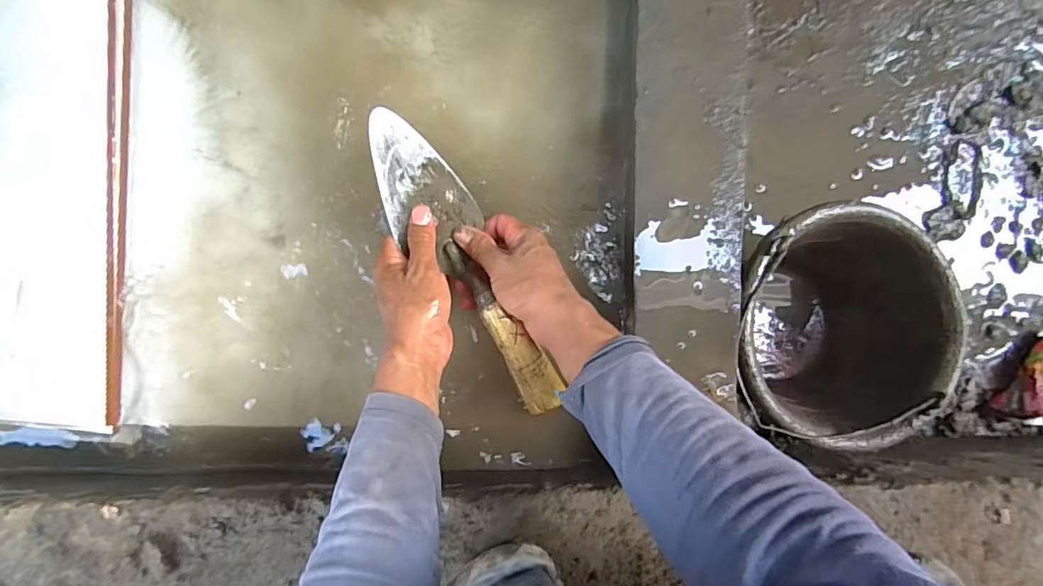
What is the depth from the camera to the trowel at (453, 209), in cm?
49.8
